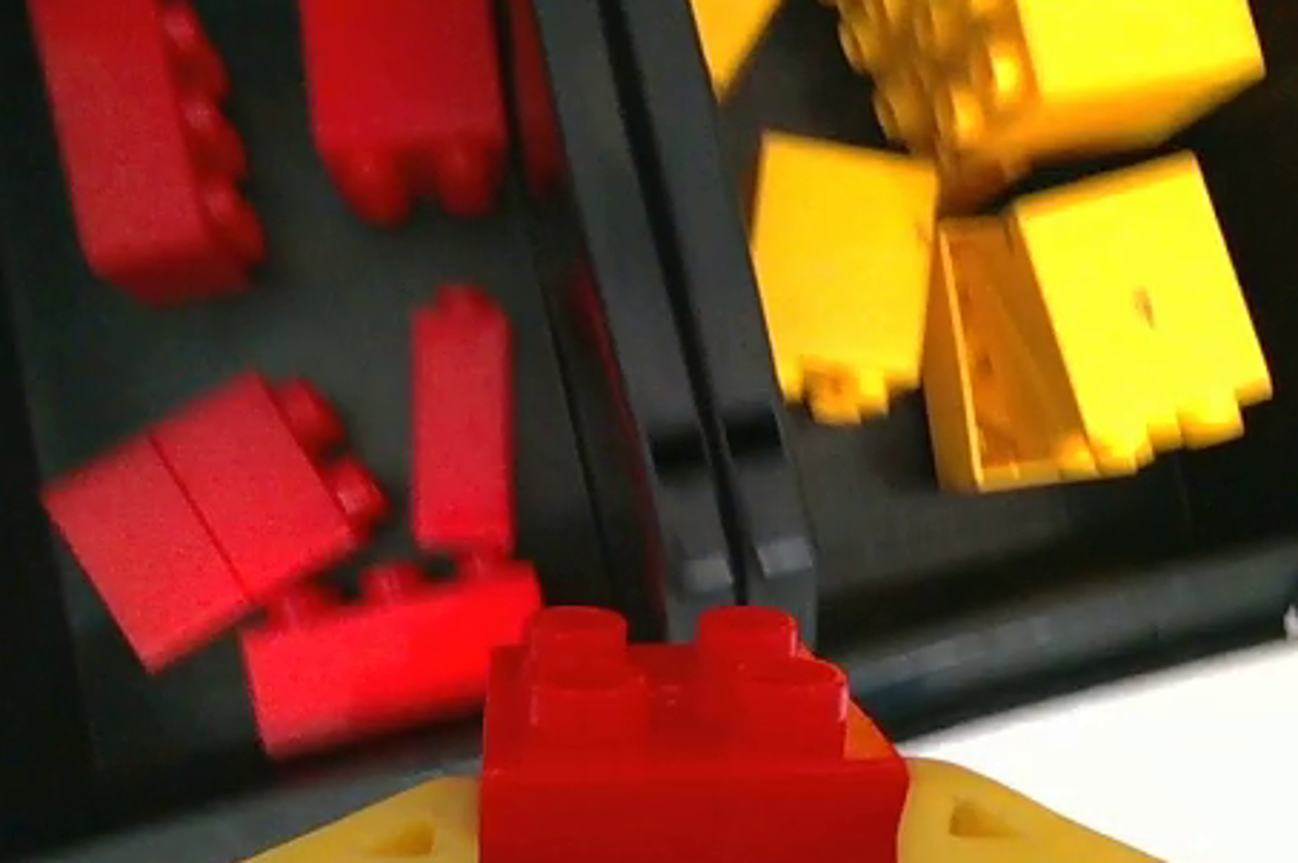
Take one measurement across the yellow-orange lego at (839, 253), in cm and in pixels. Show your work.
Actual size ≈ 4.9 cm
Edge pixels: (824, 418), (850, 150)
Size in the image = √((850 - 824)² + (418 - 150)²) = 269 px
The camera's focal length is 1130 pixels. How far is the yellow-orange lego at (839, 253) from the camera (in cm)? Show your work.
Depth = focal length · actual size / size in the image = 1130 · 4.9 / 269 = 20.6 cm
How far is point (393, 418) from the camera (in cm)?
21.4
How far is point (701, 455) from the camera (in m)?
0.14
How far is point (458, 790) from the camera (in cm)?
8.7
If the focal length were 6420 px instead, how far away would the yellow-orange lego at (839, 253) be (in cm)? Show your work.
Depth = focal length · actual size / size in the image = 6420 · 4.9 / 269 = 116.9 cm
